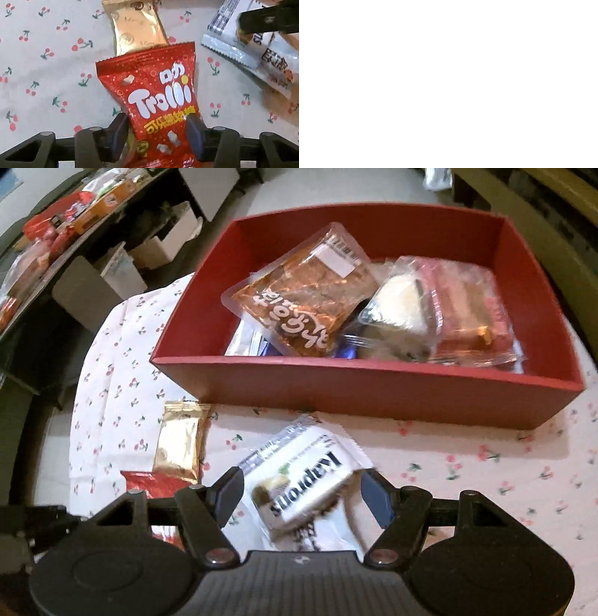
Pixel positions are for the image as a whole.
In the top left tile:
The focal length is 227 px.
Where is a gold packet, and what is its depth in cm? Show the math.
Pixel: (137, 24)
Opposite edges: (112, 27), (157, 14)
Size in pixels = √((157 − 112)² + (27 − 14)²) = 47 px
True size ≈ 4.2 cm
Distance = focal length × true size ÷ size in pixels = 227 × 4.2 ÷ 47 = 20.3 cm
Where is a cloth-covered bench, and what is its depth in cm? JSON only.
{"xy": [17, 20], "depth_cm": 18.9}
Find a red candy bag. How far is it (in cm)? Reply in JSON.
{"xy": [159, 102], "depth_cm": 15.1}
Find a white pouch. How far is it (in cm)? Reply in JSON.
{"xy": [280, 63], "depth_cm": 19.7}
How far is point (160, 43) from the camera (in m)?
0.194
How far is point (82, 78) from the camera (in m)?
0.180
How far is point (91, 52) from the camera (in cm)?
18.9
